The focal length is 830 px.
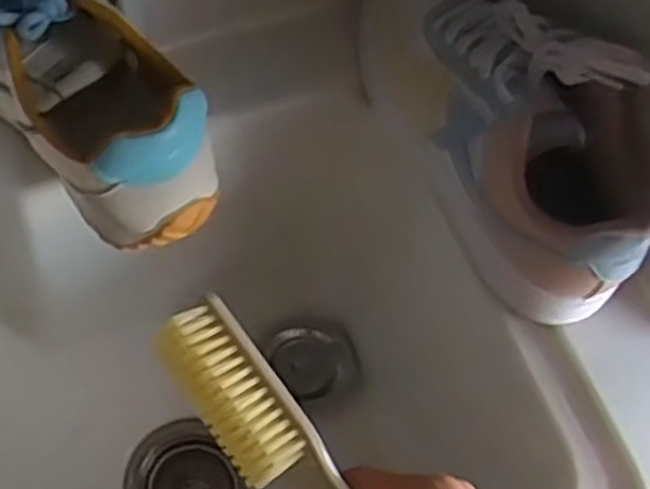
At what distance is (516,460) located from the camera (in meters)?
0.489

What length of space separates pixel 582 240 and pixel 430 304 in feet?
0.726

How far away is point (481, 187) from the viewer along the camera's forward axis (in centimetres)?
46.2

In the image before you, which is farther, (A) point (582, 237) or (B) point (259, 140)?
(B) point (259, 140)

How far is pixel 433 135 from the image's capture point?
48.9 cm

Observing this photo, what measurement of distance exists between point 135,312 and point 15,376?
122 mm

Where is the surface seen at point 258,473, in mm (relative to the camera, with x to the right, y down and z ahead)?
(-30, 104, 366)

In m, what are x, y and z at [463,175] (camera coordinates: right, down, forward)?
(0.074, -0.036, 0.474)

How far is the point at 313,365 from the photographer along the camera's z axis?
682 millimetres

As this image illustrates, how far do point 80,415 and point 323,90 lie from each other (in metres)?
0.316

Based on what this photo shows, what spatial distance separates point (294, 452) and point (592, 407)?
19.5 centimetres

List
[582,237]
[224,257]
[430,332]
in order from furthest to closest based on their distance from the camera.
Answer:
[224,257]
[430,332]
[582,237]

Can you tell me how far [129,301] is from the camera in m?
0.692

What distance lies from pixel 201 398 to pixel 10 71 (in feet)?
0.630

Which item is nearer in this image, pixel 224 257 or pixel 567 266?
pixel 567 266

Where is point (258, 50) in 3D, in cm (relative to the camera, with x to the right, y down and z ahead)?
(-5.2, -14.4, 64.5)

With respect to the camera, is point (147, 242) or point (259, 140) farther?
point (259, 140)

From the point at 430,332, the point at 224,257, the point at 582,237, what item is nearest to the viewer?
the point at 582,237

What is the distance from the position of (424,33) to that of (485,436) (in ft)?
0.786

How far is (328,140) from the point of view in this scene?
665mm

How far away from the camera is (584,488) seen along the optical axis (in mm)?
467

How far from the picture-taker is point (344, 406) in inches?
27.58

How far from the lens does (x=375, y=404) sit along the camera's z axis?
2.221 feet
